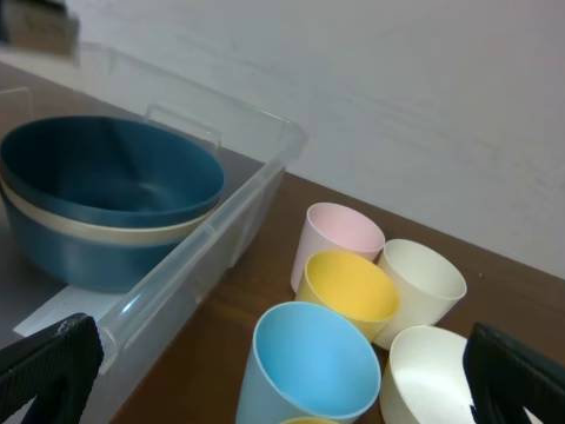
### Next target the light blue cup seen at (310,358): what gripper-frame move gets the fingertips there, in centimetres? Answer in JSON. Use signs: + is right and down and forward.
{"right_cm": 2.2, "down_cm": 12.7, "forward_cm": 12.1}

